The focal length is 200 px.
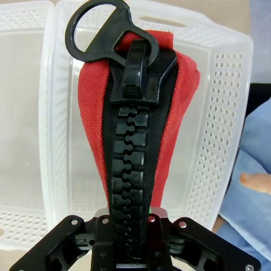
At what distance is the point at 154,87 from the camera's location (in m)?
0.082

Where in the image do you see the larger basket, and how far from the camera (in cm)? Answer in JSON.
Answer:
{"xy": [2, 22], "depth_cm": 17.3}

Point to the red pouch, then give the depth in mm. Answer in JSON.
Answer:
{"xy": [97, 112], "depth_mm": 90}

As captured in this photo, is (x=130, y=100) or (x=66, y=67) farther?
(x=66, y=67)

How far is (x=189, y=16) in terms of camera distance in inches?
6.94

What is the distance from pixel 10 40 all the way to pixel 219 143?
0.299 meters

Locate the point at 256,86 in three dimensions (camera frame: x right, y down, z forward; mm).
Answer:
(278, -113, 407)

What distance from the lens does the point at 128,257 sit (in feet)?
0.272

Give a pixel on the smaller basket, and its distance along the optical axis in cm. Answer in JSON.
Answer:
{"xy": [221, 112], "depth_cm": 24.6}

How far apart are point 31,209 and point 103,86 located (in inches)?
10.71

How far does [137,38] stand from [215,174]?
0.217m

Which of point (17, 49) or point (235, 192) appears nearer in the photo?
point (17, 49)

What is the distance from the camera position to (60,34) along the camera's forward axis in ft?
0.564

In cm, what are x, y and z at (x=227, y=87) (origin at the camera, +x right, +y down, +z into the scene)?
(11.4, -6.0, 23.3)

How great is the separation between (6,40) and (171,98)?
0.240 meters

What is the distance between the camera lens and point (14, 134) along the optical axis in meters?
0.242

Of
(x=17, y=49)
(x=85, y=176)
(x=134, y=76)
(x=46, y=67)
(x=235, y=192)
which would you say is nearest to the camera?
(x=134, y=76)

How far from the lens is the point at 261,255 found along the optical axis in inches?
12.27

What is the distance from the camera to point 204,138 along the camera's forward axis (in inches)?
10.98

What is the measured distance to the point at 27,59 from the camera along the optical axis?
0.220 m
